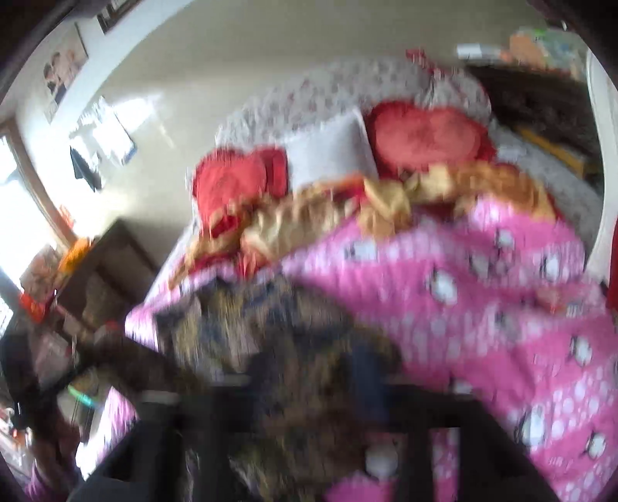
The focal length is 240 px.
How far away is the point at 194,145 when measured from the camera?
103.8 cm

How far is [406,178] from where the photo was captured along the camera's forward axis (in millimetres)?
416

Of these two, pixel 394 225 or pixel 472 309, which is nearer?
pixel 472 309

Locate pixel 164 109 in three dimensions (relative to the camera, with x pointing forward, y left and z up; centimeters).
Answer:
(86.6, 78.4, 88.3)

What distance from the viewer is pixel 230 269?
0.430 metres

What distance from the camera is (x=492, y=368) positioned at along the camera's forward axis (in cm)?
18.1

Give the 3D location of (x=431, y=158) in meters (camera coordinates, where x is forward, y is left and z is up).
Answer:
(0.564, -0.347, 0.331)

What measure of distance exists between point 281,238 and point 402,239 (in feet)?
0.627

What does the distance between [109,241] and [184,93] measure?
1.183 m

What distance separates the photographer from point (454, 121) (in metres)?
0.533

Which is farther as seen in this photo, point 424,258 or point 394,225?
point 394,225

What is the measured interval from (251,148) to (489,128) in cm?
90.5

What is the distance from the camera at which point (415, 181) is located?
15.61 inches

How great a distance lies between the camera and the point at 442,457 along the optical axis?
0.159 metres

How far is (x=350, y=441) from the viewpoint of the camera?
0.631 ft

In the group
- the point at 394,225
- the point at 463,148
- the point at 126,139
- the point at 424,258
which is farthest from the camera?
the point at 126,139

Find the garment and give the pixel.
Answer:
(270, 347)

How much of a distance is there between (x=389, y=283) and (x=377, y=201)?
0.157 metres
